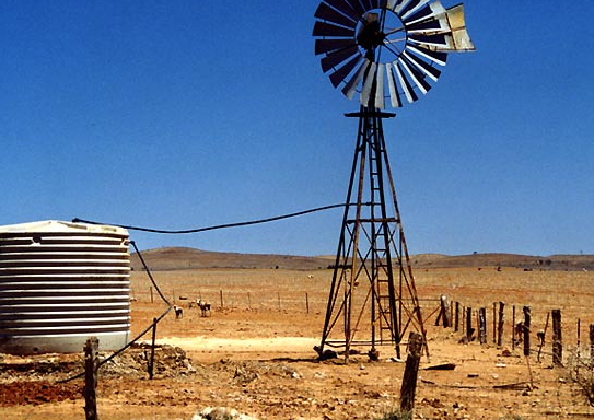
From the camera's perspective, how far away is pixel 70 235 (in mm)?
20055

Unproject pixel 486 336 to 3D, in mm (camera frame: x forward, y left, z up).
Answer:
(28868, -5317, -3550)

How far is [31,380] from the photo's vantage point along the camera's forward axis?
18.0 metres

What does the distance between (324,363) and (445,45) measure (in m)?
7.54

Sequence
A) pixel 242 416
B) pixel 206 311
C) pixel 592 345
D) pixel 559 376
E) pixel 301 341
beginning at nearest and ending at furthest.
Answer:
1. pixel 242 416
2. pixel 592 345
3. pixel 559 376
4. pixel 301 341
5. pixel 206 311

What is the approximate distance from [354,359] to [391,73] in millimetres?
6455

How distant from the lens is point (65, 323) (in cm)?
1996

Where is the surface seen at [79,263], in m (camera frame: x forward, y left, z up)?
(20.06, 4.29, -1.04)

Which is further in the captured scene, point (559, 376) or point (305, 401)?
point (559, 376)

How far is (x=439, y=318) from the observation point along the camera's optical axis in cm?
3566

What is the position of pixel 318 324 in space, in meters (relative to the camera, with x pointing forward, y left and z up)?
(35.53, -0.76, -3.97)

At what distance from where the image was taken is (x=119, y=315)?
67.9 ft

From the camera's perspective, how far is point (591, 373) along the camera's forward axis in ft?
43.6

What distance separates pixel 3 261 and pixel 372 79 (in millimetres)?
8921

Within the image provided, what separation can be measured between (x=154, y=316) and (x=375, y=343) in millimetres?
13412

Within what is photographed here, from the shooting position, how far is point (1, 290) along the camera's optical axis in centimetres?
1995

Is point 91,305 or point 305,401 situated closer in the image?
point 305,401

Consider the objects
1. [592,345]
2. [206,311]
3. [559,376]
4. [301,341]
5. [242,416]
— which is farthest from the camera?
[206,311]

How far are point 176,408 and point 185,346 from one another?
420 inches

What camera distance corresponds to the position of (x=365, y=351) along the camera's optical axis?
24645 millimetres

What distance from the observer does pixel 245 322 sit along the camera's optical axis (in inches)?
1412

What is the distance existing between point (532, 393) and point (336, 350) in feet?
23.6

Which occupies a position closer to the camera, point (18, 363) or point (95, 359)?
point (95, 359)
